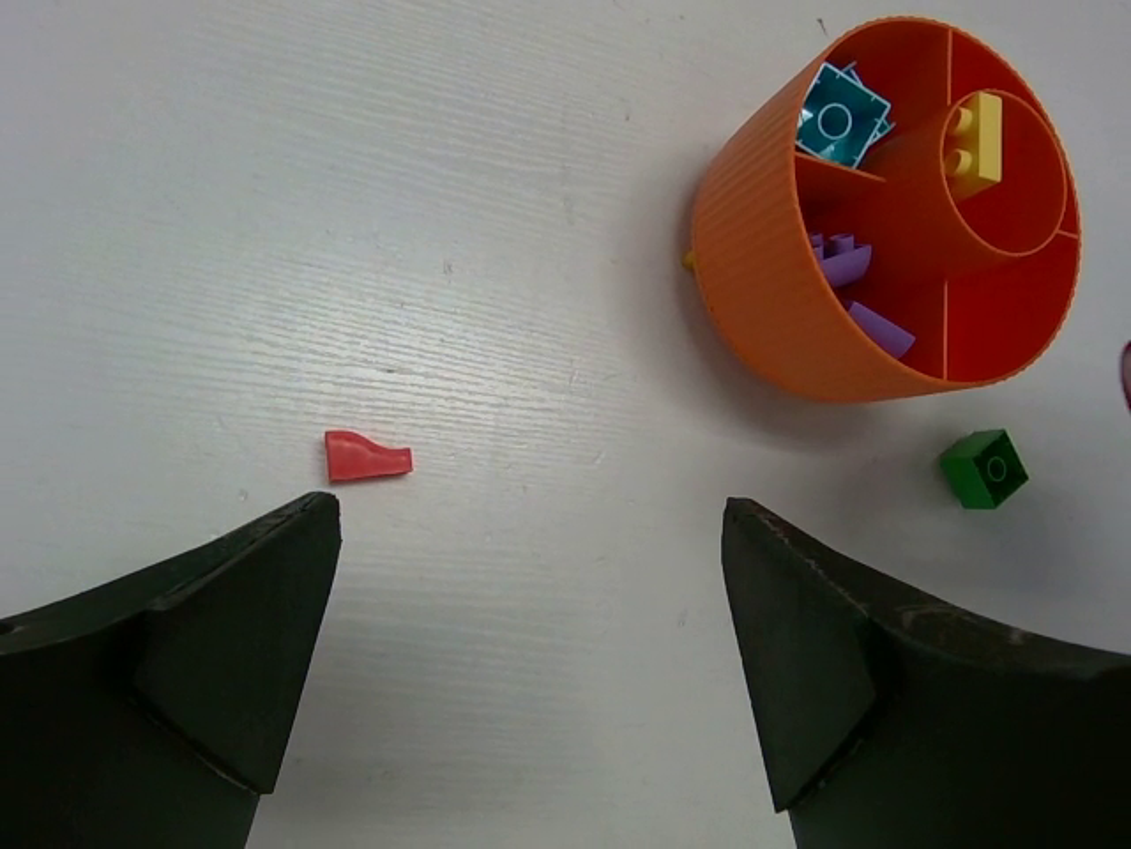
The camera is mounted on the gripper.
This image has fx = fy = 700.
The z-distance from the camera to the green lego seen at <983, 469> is 14.4 inches.
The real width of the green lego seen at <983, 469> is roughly 1.5 inches.
